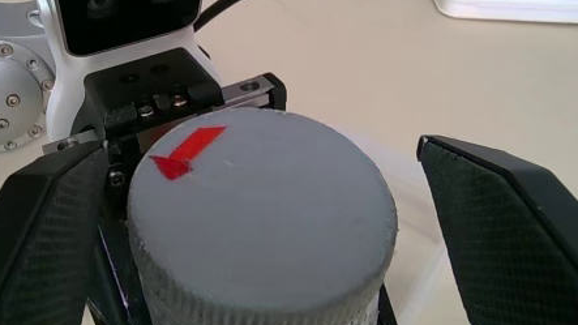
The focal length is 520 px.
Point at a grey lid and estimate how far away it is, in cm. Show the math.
Pixel: (260, 205)
Endpoints: (129, 225), (395, 225)
Span in the image = 395 − 129 = 266 px
Actual span ≈ 4.5 cm
Depth = focal length × actual span / span in the image = 520 × 4.5 / 266 = 8.8 cm
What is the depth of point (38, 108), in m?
0.225
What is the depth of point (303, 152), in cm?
9.5
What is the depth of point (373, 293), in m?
0.086
